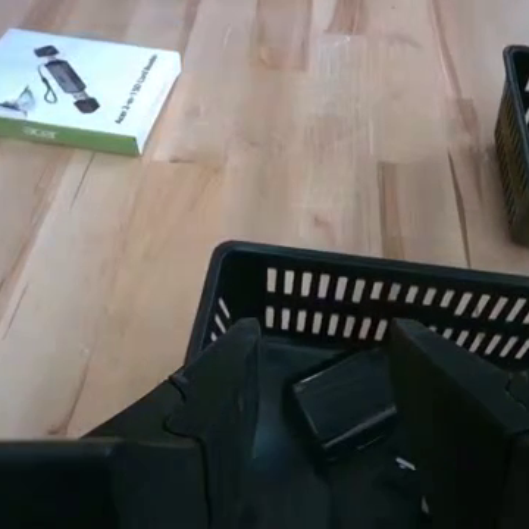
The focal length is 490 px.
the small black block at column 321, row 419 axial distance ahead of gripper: 46mm
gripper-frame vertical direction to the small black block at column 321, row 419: down
